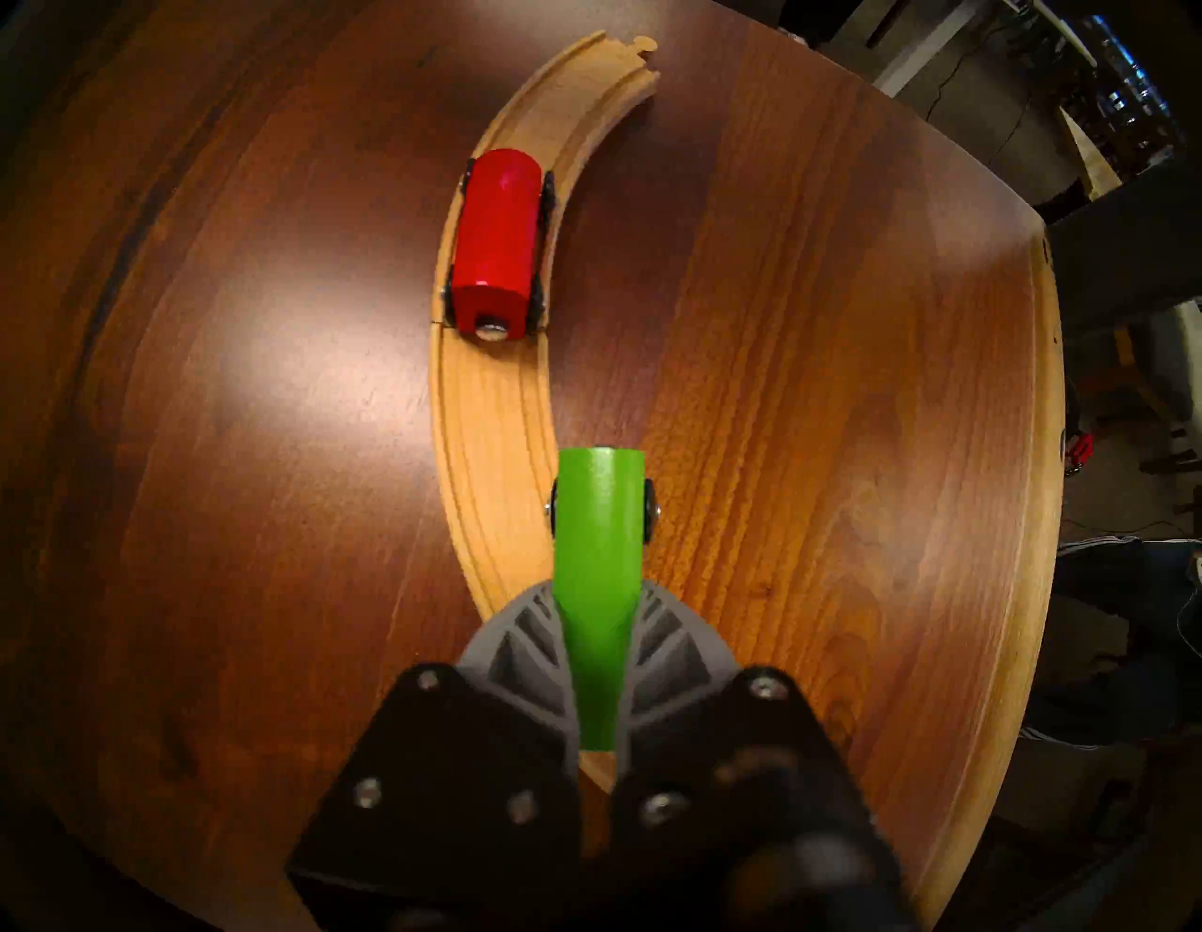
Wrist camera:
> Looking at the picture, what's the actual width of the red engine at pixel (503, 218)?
Approximately 2.3 centimetres.
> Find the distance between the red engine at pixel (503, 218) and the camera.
Approximately 12.3 centimetres.
